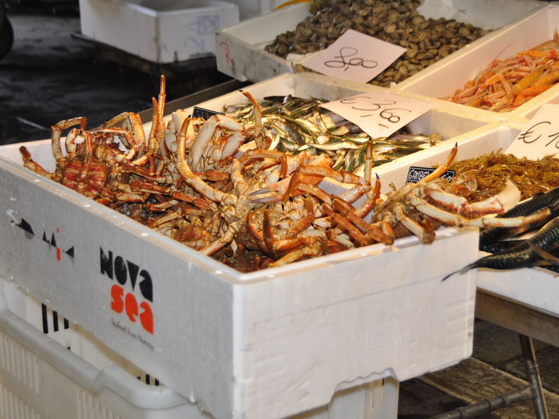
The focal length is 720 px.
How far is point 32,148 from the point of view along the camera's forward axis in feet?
6.91

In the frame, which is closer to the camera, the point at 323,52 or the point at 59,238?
the point at 59,238

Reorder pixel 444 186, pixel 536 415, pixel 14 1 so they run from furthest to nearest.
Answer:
pixel 14 1, pixel 536 415, pixel 444 186

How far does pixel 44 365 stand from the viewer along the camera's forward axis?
5.57 ft

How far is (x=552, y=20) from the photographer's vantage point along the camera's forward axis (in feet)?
12.5

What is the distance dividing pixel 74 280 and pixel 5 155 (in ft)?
1.90

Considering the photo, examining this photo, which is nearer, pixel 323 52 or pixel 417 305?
pixel 417 305

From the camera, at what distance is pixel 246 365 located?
1237mm

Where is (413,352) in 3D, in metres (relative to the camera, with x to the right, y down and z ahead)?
(0.28, 0.30, 1.50)

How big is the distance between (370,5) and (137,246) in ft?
10.5

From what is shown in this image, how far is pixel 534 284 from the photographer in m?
1.71

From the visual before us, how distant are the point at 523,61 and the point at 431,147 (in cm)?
128

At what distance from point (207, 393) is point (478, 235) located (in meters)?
0.67

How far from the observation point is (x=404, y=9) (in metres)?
4.27

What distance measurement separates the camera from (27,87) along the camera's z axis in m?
8.20

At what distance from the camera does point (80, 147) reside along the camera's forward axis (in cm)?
206

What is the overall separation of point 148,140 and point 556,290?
1.18 m

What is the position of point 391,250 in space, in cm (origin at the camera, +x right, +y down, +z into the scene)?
(22, 8, 139)

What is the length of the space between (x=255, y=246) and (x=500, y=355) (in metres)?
2.21

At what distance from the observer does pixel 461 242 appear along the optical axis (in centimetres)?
151

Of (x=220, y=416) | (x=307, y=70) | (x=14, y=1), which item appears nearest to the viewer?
(x=220, y=416)

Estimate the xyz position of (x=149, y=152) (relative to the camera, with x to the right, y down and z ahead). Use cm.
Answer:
(-38, -17, 208)

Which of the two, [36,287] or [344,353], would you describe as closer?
[344,353]
